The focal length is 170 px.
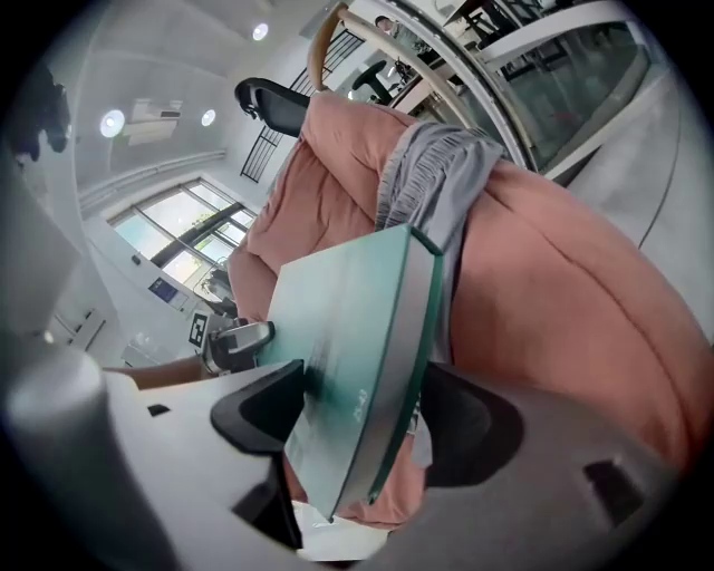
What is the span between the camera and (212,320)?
0.226m

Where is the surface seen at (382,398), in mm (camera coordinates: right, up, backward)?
(10, -49, -60)

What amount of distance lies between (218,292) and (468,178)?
356.6 cm

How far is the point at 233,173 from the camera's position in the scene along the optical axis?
4.609 metres

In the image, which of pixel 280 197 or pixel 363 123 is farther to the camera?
pixel 280 197

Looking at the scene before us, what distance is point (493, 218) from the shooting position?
0.087 meters

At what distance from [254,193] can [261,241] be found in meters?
6.150

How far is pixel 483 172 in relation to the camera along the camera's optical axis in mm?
92

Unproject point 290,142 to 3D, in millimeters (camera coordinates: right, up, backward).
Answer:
(-2234, 4532, -4411)

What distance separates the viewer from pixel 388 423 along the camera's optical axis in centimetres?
6.2

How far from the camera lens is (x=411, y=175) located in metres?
0.142

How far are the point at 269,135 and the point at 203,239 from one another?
4070 millimetres

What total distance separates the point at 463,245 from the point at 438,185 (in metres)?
0.053

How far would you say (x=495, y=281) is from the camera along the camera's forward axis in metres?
0.083

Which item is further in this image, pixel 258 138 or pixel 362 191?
pixel 258 138

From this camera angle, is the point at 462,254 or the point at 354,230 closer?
the point at 462,254

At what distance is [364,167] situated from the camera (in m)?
0.237
